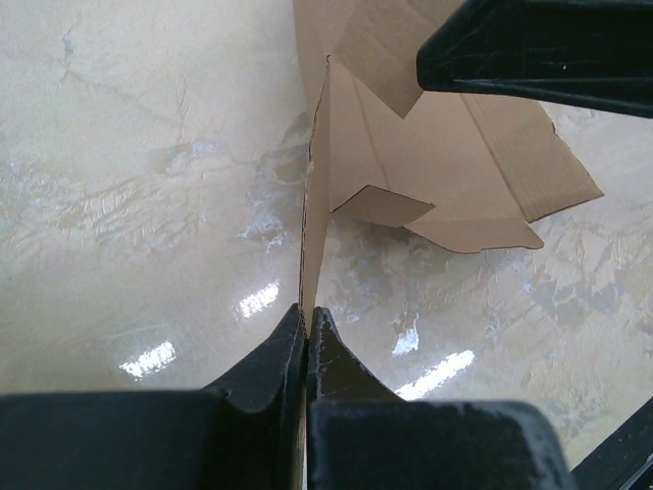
Which of the spot at pixel <609, 54> and the spot at pixel <44, 111> is the camera farther from?

the spot at pixel <44, 111>

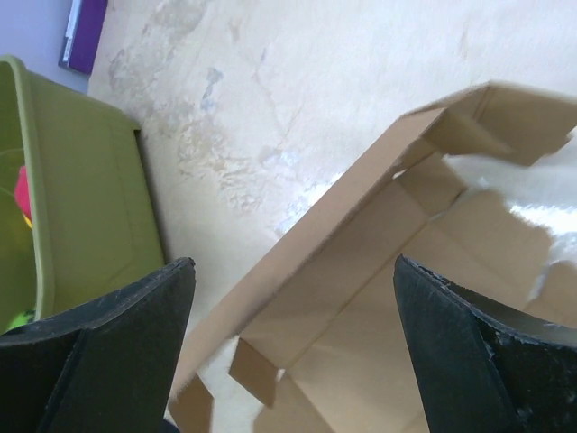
Which of the spot at pixel <249, 240> and the spot at pixel <340, 161> is the camera farther from?

the spot at pixel <249, 240>

